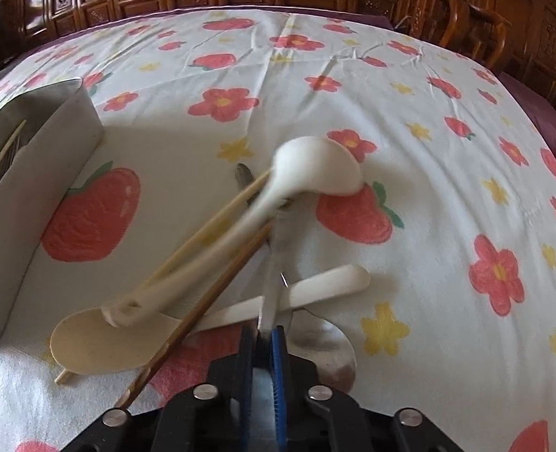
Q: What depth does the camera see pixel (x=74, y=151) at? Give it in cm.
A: Approximately 17.2 cm
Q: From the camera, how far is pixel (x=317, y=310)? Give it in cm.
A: Approximately 13.4 cm
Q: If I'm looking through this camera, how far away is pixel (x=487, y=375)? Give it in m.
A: Approximately 0.114 m
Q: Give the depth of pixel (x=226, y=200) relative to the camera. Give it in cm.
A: Approximately 16.9 cm
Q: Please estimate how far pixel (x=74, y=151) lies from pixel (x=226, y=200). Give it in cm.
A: Approximately 12.6 cm
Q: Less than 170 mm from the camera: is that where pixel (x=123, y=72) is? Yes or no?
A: No
